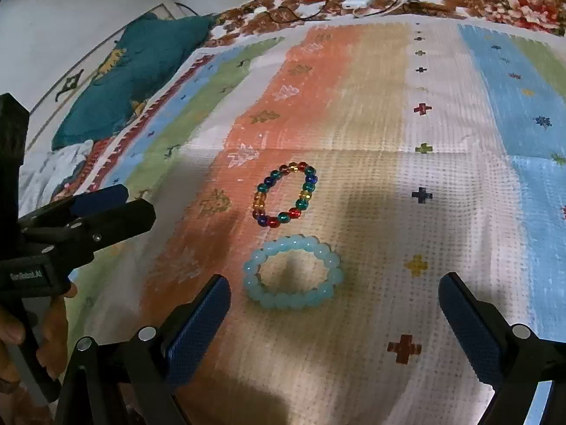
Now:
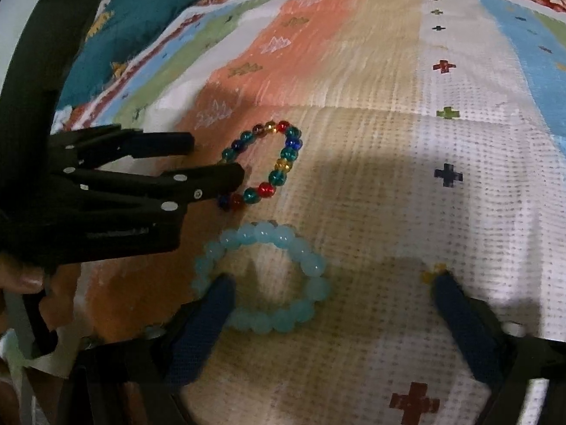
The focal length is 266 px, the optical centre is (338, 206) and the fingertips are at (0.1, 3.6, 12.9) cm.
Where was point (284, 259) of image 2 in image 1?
[310, 259]
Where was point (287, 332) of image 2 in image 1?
[315, 306]
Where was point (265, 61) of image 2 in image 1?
[280, 109]
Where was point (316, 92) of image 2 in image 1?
[325, 137]
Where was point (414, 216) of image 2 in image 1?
[398, 224]
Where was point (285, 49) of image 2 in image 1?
[295, 96]
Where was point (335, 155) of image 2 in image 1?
[342, 186]
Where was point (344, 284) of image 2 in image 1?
[353, 272]
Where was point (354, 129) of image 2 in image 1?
[355, 167]
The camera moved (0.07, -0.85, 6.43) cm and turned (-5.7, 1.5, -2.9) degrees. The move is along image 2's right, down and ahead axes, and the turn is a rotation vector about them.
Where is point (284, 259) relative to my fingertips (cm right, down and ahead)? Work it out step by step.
In image 1: (310, 259)
Lens distortion: small
Corrected for the turn = (310, 259) rotated by (5.7, -1.5, 2.9) degrees = (301, 230)
Disparity in y = 230 - 259 = -29 px
Pixels from centre = 230 - 206 = 24 px
Depth = (focal length * move down - pixels from centre * move ahead) / disparity = (266 * (-0.85) - 24 * 6.43) / (-29) = (-226.1 - 154.32) / (-29) = -380.42 / (-29) = 13.1 cm
Right of the camera = (x - centre x) * depth / focal length = (284 - 338) * 13.1 / 266 = -2.7 cm
Down from the camera = (y - centre y) * depth / focal length = (259 - 206) * 13.1 / 266 = 2.6 cm
Offset = (right, down, depth) - fingertips = (-2.7, 2.6, 13.1) - (0.1, 3.6, 12.9) = (-2.8, -1.0, 0.2) cm
Between the fingers? maybe
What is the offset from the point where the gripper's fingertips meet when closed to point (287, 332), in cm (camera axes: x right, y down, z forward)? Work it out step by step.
In image 1: (315, 306)
Lens distortion: too large to triangulate
Depth by eye ~ 11.0 cm
Right of the camera ~ -2.3 cm
Down from the camera ~ 5.7 cm
Offset = (right, down, depth) - fingertips = (-2.3, 5.7, 11.0) - (0.1, 3.6, 12.9) = (-2.4, 2.1, -1.9) cm
Between the fingers? maybe
